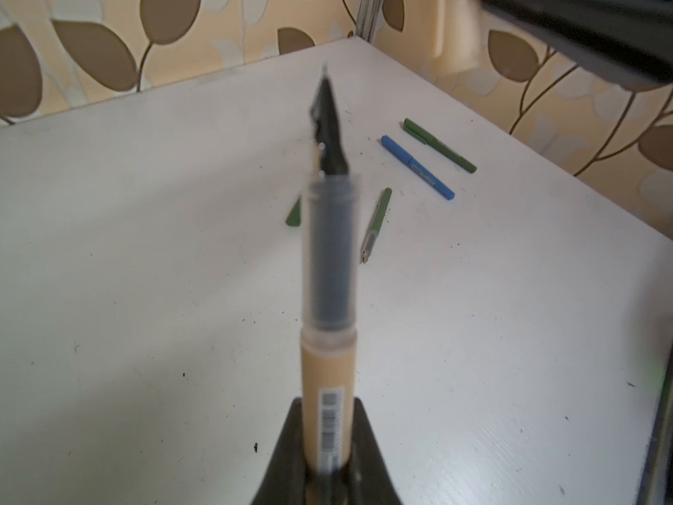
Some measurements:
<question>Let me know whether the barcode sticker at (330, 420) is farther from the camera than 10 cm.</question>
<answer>No</answer>
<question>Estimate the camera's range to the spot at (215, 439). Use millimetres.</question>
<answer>213</answer>
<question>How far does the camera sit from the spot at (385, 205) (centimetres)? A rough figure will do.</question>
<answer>37</answer>
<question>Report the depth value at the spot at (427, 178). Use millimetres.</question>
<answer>410</answer>
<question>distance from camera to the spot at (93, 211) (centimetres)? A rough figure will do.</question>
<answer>30</answer>
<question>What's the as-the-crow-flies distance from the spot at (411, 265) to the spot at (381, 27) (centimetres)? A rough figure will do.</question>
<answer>61</answer>
